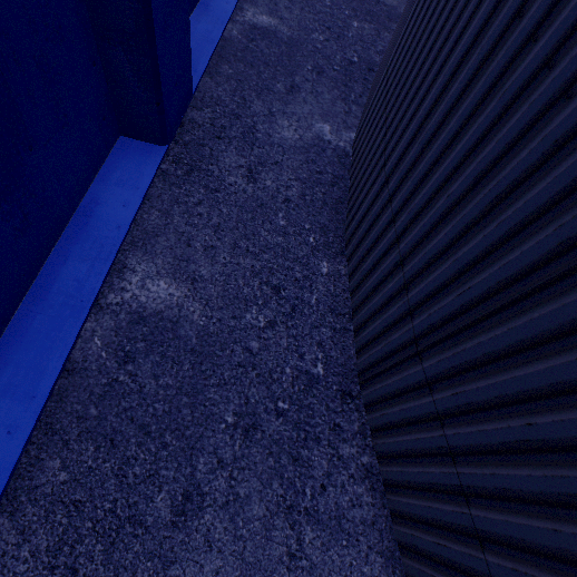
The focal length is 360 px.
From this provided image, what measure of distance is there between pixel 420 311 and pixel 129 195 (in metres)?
2.81

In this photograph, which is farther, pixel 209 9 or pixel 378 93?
pixel 209 9

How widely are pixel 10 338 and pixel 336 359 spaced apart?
2.56 meters

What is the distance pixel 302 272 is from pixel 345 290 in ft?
1.47

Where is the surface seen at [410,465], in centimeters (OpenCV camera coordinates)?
(78, 113, 239)

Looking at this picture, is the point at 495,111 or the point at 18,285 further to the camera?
the point at 18,285

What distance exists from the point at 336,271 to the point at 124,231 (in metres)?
2.03

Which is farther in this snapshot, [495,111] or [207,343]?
[207,343]

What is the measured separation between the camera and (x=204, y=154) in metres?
3.83

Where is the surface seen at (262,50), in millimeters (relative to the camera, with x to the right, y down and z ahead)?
(-375, -3367, 4856)

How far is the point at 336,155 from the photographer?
4.22 metres

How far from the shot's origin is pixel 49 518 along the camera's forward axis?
90.0 inches

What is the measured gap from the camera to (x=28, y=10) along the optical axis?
6.71 feet

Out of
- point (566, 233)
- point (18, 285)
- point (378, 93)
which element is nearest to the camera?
point (566, 233)

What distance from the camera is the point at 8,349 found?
2.59m

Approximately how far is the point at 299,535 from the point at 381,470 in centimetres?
75

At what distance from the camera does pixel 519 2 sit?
157 cm

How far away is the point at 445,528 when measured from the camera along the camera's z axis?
2096 mm

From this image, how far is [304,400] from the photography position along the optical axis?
2922 millimetres

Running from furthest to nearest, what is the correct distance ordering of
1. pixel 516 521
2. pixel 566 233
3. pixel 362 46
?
pixel 362 46, pixel 516 521, pixel 566 233

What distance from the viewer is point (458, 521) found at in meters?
1.98

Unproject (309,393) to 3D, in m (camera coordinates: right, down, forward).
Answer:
(0.16, 0.85, 2.95)

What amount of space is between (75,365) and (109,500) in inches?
38.1
